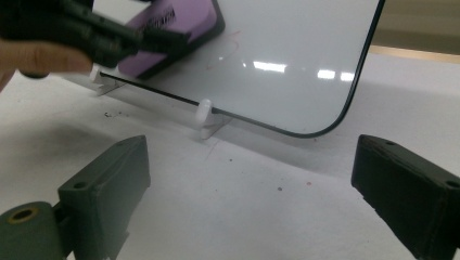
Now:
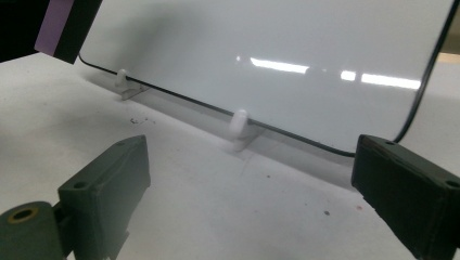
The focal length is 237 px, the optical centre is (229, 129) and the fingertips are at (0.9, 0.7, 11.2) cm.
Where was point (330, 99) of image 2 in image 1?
[284, 90]
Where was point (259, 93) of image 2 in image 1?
[223, 85]
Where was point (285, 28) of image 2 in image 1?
[246, 27]
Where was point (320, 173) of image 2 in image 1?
[278, 156]
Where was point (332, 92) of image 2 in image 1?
[286, 84]
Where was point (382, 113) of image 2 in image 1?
[326, 101]
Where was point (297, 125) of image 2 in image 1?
[256, 112]
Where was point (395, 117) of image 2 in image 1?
[336, 104]
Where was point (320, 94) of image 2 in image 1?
[276, 86]
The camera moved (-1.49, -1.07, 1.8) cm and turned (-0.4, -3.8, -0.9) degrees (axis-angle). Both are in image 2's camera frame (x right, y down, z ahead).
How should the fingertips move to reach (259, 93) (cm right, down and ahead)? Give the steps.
Match in image 1: (223, 85)
Lens distortion: small
Without the rotation = (223, 85) rotated by (0.4, 3.8, 0.9) degrees = (239, 83)
Disparity in x = 239 - 259 = -20 px
Pixels from centre = 239 - 229 = 10 px
Depth = (focal length × move right - pixels from centre × move ahead) / disparity = (237 × (-1.49) - 10 × 1.8) / (-20) = (-353.13 - 18) / (-20) = -371.13 / (-20) = 18.6 cm
Right of the camera = (x - centre x) × depth / focal length = (259 - 229) × 18.6 / 237 = 2.4 cm
Down from the camera = (y - centre y) × depth / focal length = (93 - 129) × 18.6 / 237 = -2.8 cm
From the fingertips = (right, down, depth) - fingertips = (2.4, -2.8, 18.6) - (0.9, 0.7, 11.2) = (1.5, -3.5, 7.4) cm
Between the fingers? no
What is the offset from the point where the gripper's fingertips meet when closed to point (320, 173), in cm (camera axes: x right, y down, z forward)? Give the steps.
Match in image 1: (278, 156)
Lens distortion: small
Without the rotation = (278, 156) rotated by (0.4, 3.8, 0.9) degrees = (294, 156)
Disparity in x = 294 - 320 = -26 px
Pixels from centre = 294 - 229 = 65 px
Depth = (focal length × move right - pixels from centre × move ahead) / disparity = (237 × (-1.49) - 65 × 1.8) / (-26) = (-353.13 - 117) / (-26) = -470.13 / (-26) = 18.1 cm
Right of the camera = (x - centre x) × depth / focal length = (320 - 229) × 18.1 / 237 = 6.9 cm
Down from the camera = (y - centre y) × depth / focal length = (173 - 129) × 18.1 / 237 = 3.4 cm
From the fingertips = (right, down, depth) - fingertips = (6.9, 3.4, 18.1) - (0.9, 0.7, 11.2) = (6.0, 2.7, 6.9) cm
Between the fingers? no
